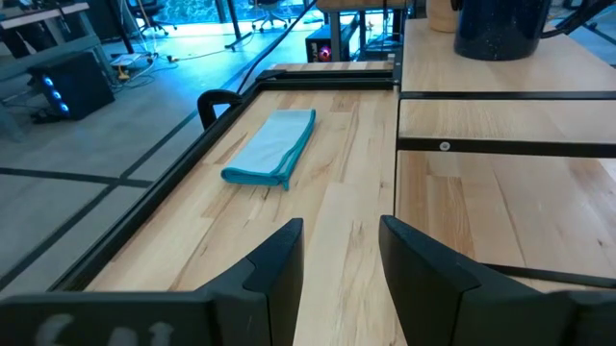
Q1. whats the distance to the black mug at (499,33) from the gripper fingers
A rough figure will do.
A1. approximately 34 centimeters

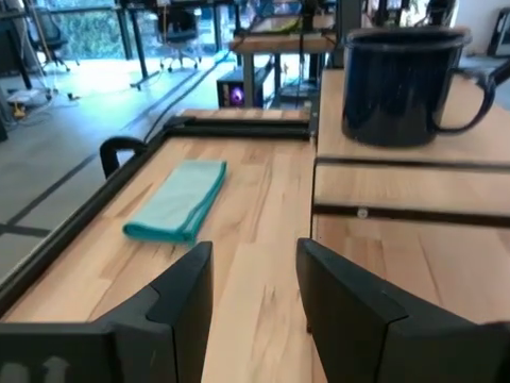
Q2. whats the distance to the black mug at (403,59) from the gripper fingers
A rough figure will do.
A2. approximately 25 centimeters

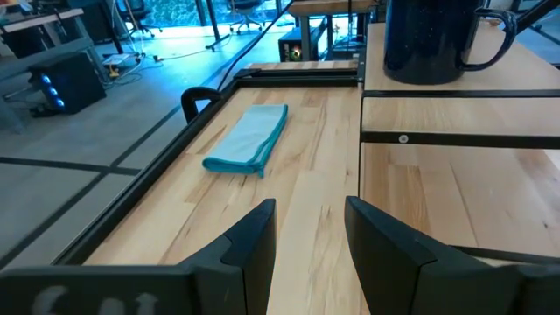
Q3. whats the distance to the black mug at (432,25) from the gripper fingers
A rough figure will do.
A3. approximately 26 centimeters

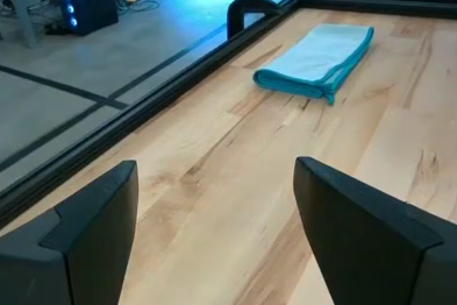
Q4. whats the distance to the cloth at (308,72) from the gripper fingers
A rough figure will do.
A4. approximately 40 centimeters

